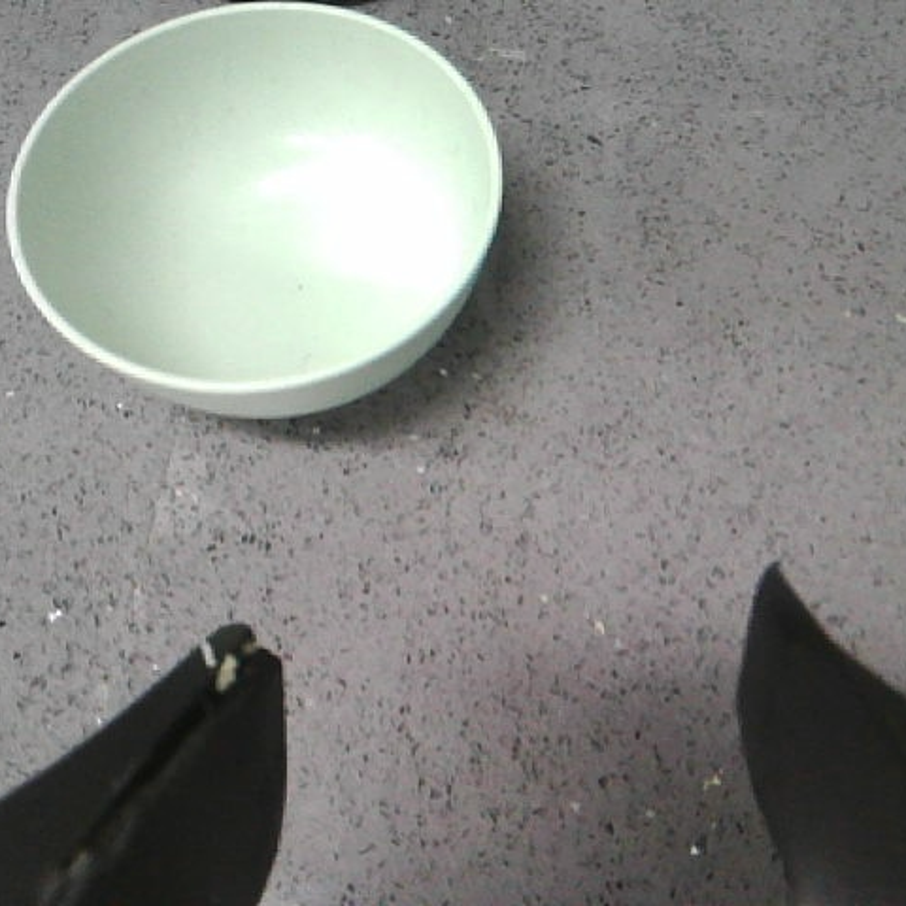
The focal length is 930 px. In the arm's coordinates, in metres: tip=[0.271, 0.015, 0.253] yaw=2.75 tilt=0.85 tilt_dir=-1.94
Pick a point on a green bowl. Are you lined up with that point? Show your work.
Green bowl: pixel (255, 199)
Spot straight below the gripper: (525, 809)
Error right in the image ≈ -0.086 m
Error up in the image ≈ 0.193 m
Image right, in the arm's axes = (cos(yaw), sin(yaw)) = (cos(2.75), sin(2.75)) = (-0.924, 0.382)
Image up, in the arm's axes = (-sin(yaw), cos(yaw)) = (-0.382, -0.924)
Move = error right × image right + error up × image up = -0.086 × (-0.924, 0.382) + 0.193 × (-0.382, -0.924) = (0.006, -0.211) m
New position = tip + move = (0.271, 0.015) + (0.006, -0.211) = (0.277, -0.196) m
Length of the move = √(0.006² + (-0.211)²) = 0.211 m
Lined up (within 0.02 m)? 0.211 ≥ 0.02, so no
